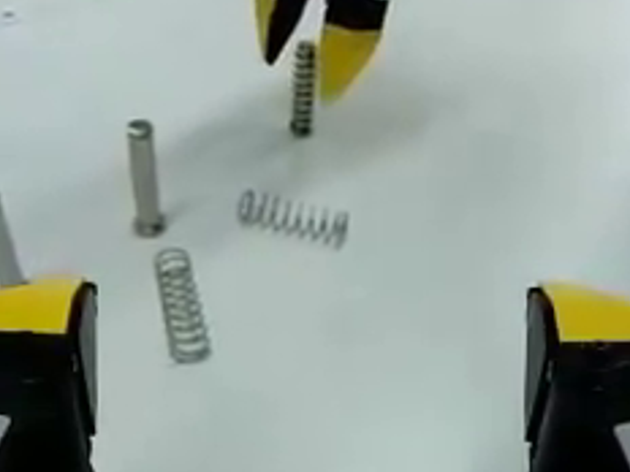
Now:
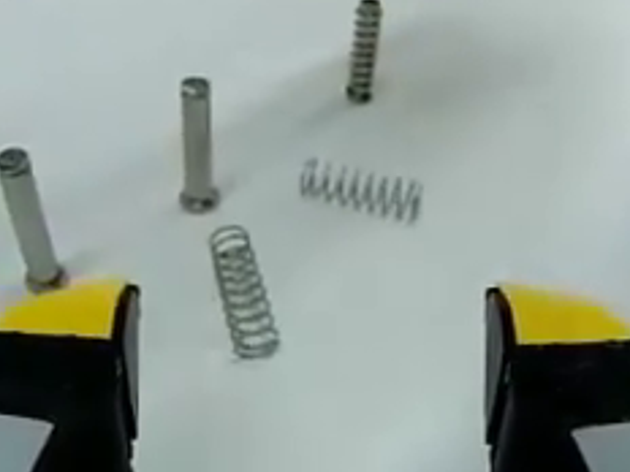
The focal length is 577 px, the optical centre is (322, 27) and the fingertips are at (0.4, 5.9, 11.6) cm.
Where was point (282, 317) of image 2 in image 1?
[214, 329]
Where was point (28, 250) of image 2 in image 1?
[0, 272]
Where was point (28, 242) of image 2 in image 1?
[0, 265]
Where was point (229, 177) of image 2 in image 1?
[175, 205]
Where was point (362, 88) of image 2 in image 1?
[303, 123]
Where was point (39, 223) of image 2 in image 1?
[9, 248]
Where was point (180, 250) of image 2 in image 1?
[131, 269]
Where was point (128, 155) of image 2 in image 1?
[93, 173]
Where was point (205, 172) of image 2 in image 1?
[152, 201]
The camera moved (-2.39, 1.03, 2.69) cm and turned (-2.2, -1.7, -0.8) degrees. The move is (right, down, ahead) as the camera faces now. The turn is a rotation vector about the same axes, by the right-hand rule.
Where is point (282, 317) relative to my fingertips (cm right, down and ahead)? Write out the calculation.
Match in image 1: (214, 329)
Lens distortion: too large to triangulate
Depth by eye ≈ 18.3 cm
Right of the camera ≈ -1.4 cm
Down from the camera ≈ 10.1 cm
Offset = (right, down, depth) - fingertips = (-1.4, 10.1, 18.3) - (0.4, 5.9, 11.6) = (-1.8, 4.2, 6.7) cm
Would the fingertips close on that exact spot? no
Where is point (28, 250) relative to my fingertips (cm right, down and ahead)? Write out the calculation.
Match in image 1: (0, 272)
Lens distortion: too large to triangulate
Depth by eye ≈ 16.8 cm
Right of the camera ≈ -10.1 cm
Down from the camera ≈ 7.6 cm
Offset = (right, down, depth) - fingertips = (-10.1, 7.6, 16.8) - (0.4, 5.9, 11.6) = (-10.5, 1.7, 5.2) cm
Would the fingertips close on that exact spot? no
